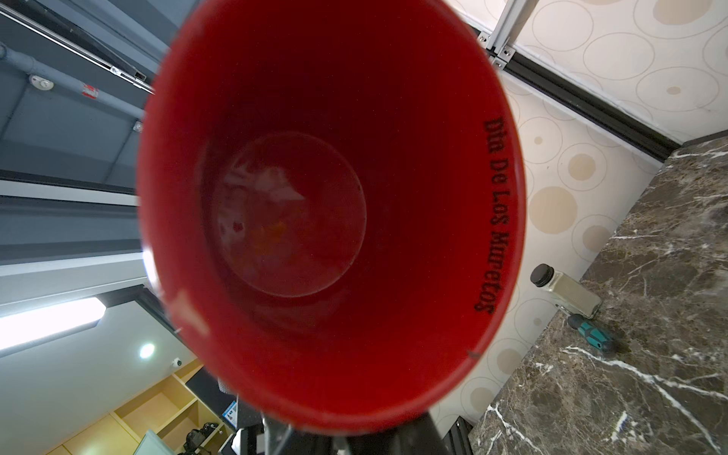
Depth-wise, point x=540, y=146 or point x=620, y=267: which comes first?
(1) point x=620, y=267
(2) point x=540, y=146
1
As seen in the photo, which lies farther from the camera: point x=569, y=294 or point x=406, y=430?
(1) point x=406, y=430
(2) point x=569, y=294
2
How far back from the lens is point x=590, y=72?
(1) 52.3 cm
(2) 97.5 cm
1
Using depth, how far is point x=406, y=430 from point x=569, y=294?
(1) 54.5 cm
(2) 142.4 cm
(3) 88.1 cm
(4) 230.1 cm
1
is point x=516, y=407 closer than 23 cm to the camera
(1) No
(2) Yes
1
how far between point x=516, y=407 and point x=590, y=72
(1) 27.0 cm
(2) 64.9 cm
(3) 100.7 cm
(4) 41.9 cm
2
